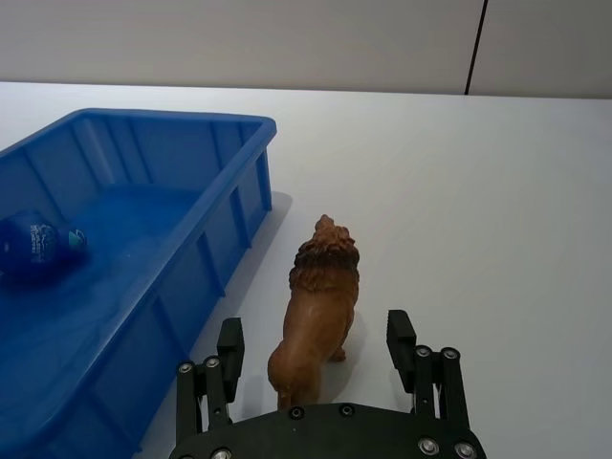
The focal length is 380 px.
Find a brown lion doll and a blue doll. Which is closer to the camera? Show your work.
Brown lion doll: pixel (320, 306), depth ~ 16.8 cm
Blue doll: pixel (33, 247), depth ~ 23.3 cm
Depths: 16.8 < 23.3
Closer to the camera: brown lion doll
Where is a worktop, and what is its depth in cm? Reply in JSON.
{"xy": [459, 172], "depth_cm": 34.3}
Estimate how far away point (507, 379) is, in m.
0.190
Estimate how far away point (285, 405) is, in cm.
14.7
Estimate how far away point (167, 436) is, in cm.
17.5
